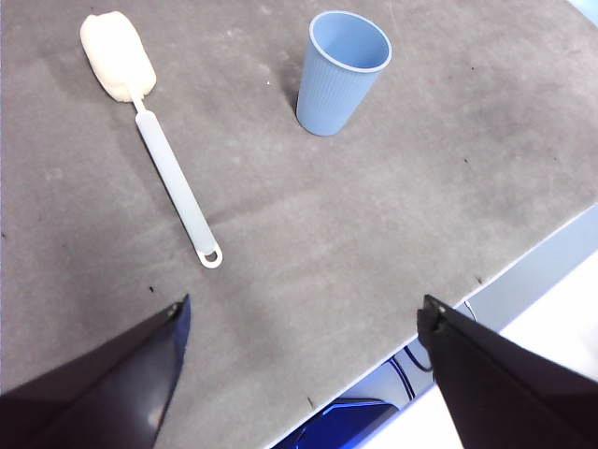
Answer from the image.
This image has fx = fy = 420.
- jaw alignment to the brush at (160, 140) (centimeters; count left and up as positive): 13.5, 0.7
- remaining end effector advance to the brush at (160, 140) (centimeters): 28.1
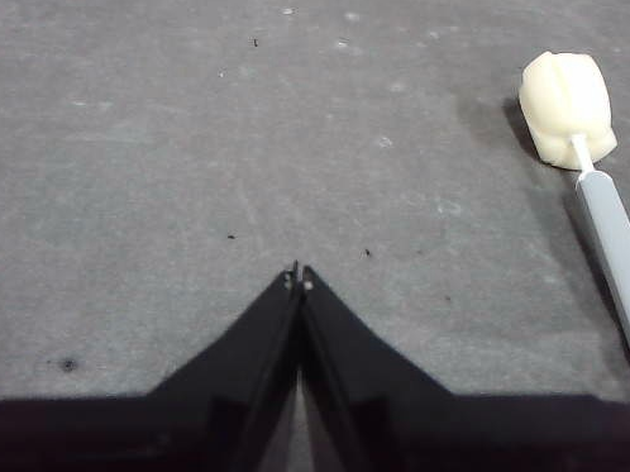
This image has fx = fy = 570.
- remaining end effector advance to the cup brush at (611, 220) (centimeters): 16.8
